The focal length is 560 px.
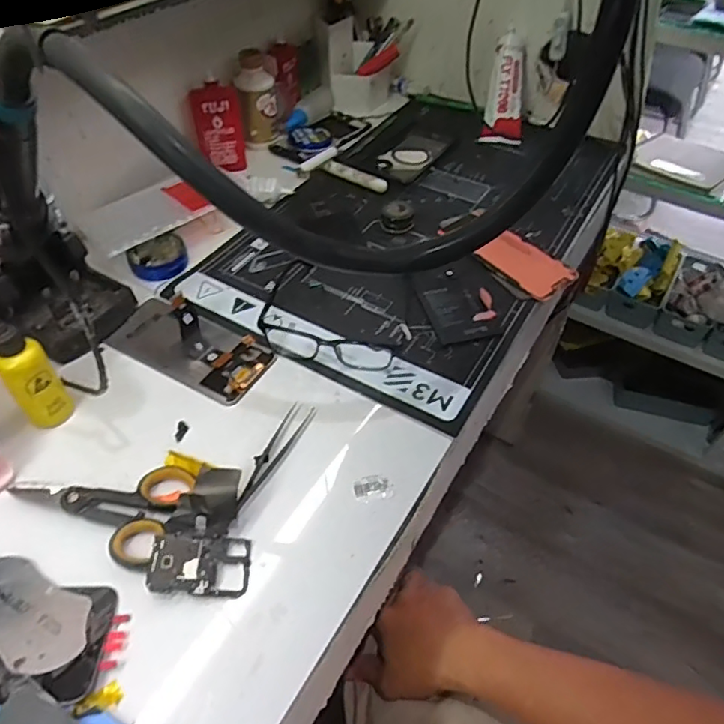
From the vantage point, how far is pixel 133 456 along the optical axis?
45.2 cm

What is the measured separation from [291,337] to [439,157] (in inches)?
15.71

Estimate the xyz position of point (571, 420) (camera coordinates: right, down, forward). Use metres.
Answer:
(0.543, 0.153, 1.452)

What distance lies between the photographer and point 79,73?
29.4 cm

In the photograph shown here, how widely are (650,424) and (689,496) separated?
222mm

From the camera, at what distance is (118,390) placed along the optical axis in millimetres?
496

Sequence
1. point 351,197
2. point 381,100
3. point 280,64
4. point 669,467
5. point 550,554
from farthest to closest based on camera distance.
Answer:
1. point 669,467
2. point 550,554
3. point 381,100
4. point 280,64
5. point 351,197

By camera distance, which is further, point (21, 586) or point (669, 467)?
point (669, 467)

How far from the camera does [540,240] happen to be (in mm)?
649

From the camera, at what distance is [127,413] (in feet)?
1.578

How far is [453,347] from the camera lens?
53.8cm

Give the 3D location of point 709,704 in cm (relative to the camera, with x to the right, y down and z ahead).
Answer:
(23.5, 23.2, 37.9)

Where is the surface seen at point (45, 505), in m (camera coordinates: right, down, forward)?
(-0.236, 0.107, 0.417)

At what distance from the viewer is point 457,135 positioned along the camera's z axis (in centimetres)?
83.2

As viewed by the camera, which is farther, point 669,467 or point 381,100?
point 669,467

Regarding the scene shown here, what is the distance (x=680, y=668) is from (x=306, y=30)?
1.332m

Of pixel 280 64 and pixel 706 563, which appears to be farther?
pixel 706 563

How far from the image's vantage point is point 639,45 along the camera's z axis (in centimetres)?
70.7

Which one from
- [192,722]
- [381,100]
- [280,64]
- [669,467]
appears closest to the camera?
[192,722]

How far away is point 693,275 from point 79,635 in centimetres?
131.2

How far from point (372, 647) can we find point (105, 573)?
28.8 centimetres

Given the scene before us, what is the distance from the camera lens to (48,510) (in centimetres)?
41.5

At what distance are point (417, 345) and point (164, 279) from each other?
281mm
